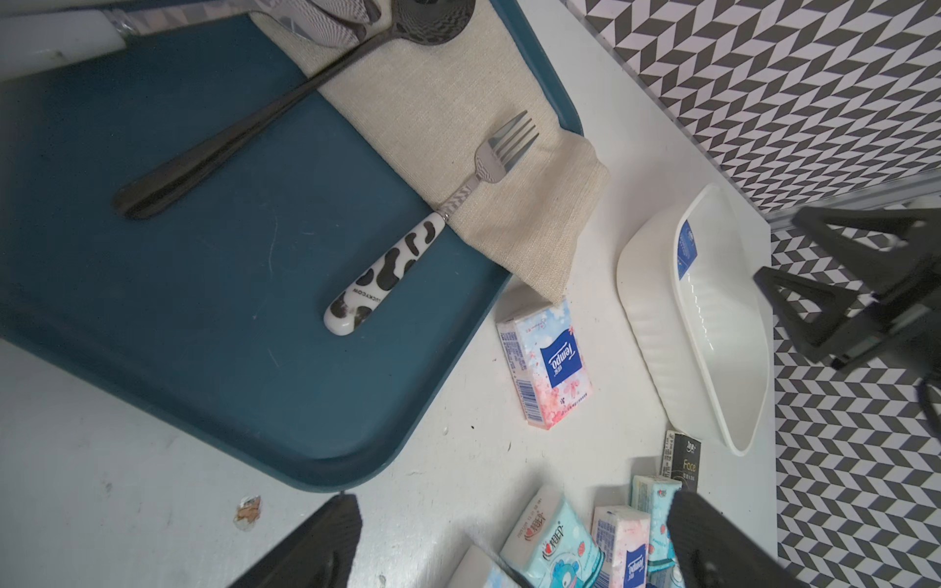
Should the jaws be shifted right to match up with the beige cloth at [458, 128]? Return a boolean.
False

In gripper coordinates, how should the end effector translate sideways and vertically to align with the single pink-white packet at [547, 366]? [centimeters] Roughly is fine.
4 centimeters right, 5 centimeters down.

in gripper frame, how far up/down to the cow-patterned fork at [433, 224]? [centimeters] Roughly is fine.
4 centimeters up.

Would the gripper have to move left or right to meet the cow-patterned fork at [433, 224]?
Left.

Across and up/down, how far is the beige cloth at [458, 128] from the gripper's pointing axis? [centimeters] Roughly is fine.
2 centimeters left, 9 centimeters up.

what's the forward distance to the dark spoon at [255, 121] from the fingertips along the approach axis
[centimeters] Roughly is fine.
11 centimeters.

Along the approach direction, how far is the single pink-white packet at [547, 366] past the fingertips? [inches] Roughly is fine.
5 inches.

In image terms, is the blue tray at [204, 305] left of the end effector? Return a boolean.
True

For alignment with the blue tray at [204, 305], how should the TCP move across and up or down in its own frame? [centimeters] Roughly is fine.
12 centimeters left, 3 centimeters up.

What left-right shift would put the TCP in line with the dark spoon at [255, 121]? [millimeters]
107 millimeters left.

